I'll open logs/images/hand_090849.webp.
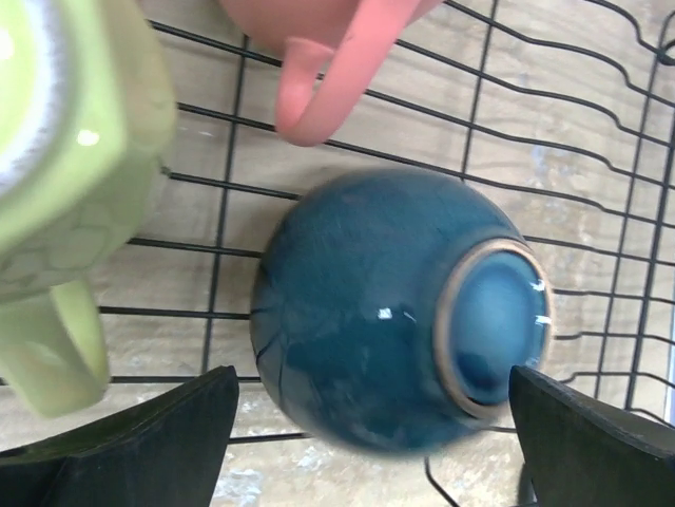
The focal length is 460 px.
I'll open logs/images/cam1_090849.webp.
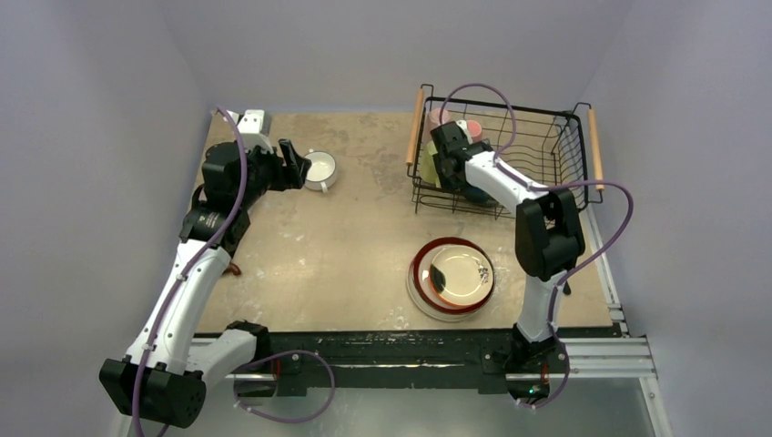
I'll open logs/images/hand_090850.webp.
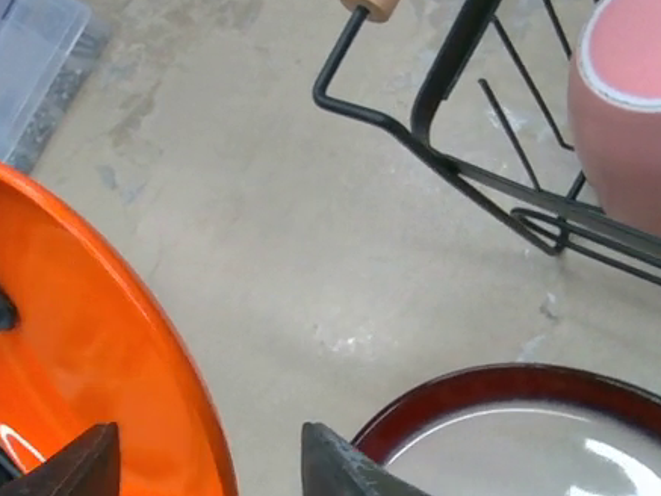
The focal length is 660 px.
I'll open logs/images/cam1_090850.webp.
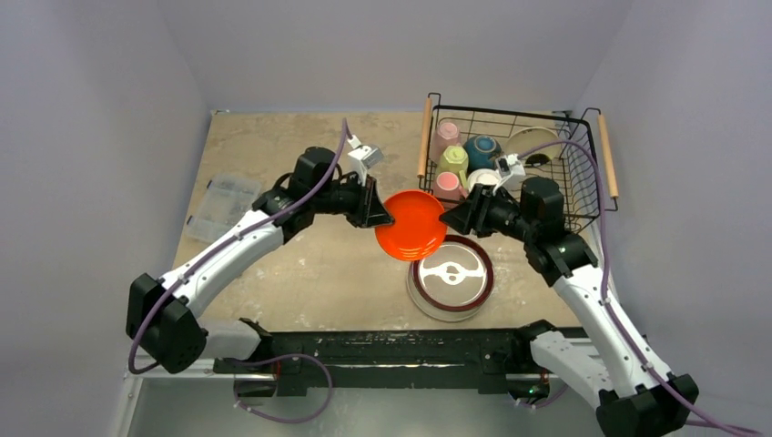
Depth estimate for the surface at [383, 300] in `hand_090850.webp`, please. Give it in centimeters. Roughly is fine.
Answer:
It's 40 cm away.
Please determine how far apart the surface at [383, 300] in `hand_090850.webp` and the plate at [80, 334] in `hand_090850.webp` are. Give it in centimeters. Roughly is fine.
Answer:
Roughly 23 cm.
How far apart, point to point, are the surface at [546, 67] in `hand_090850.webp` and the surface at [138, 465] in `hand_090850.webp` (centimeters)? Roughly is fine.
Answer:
roughly 32 cm
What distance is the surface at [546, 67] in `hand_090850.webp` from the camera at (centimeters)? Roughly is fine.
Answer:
40 cm, roughly.
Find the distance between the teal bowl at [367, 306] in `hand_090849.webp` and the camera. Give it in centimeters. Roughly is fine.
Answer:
13 cm.
